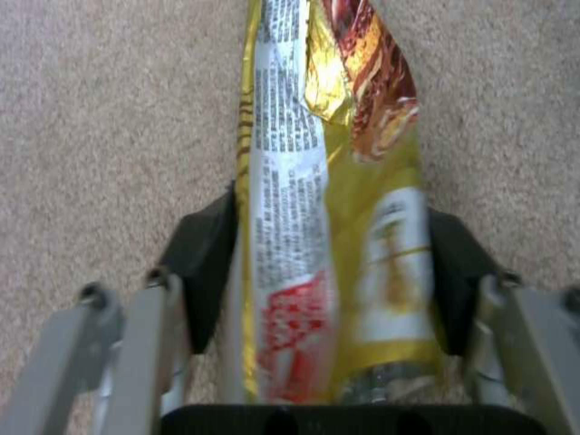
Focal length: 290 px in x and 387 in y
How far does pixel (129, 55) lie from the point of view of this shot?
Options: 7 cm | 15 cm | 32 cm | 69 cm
15 cm
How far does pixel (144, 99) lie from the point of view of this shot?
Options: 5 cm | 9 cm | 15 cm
15 cm
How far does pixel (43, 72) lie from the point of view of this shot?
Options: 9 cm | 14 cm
14 cm
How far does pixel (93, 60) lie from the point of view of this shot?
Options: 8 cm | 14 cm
14 cm
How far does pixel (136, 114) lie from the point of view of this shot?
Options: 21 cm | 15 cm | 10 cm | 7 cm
15 cm
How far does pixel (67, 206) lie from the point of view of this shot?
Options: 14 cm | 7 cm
14 cm
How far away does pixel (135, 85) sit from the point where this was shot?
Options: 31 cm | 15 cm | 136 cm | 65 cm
15 cm
